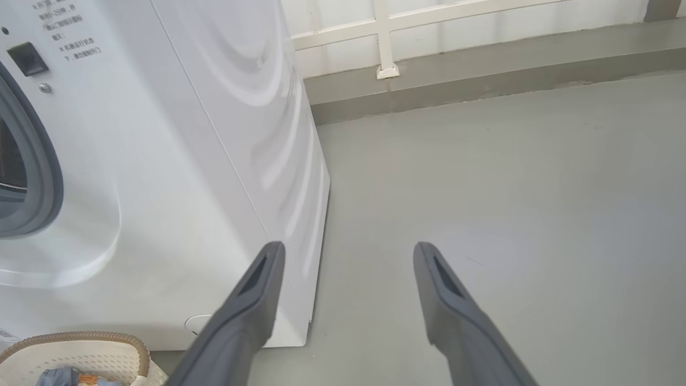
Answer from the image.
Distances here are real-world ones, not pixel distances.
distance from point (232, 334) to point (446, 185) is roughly 0.681 metres
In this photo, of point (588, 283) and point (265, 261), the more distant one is point (588, 283).
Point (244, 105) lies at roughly 0.356 metres from the camera.
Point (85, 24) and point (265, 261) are 0.213 metres apart.
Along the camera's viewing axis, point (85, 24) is 0.196 metres out.
